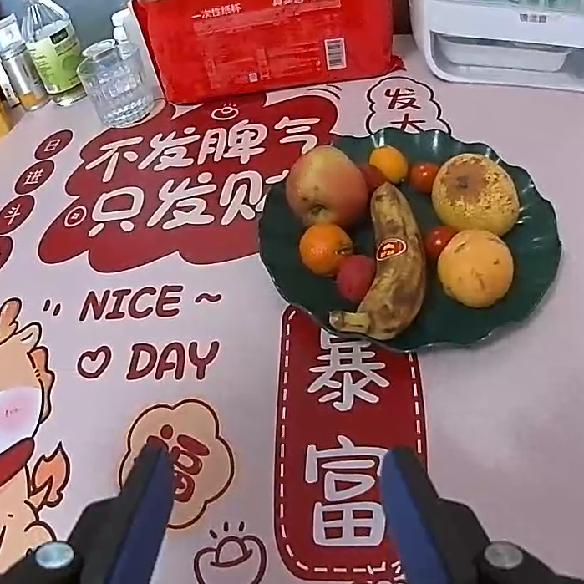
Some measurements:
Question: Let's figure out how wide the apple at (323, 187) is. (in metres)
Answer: 0.061 metres, roughly.

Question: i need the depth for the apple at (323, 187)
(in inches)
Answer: Maybe 14.6 inches.

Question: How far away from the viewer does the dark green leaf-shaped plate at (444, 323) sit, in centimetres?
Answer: I'd say 33.1 centimetres.

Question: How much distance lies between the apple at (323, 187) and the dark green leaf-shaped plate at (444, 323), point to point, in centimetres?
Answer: It comes to 13.3 centimetres.

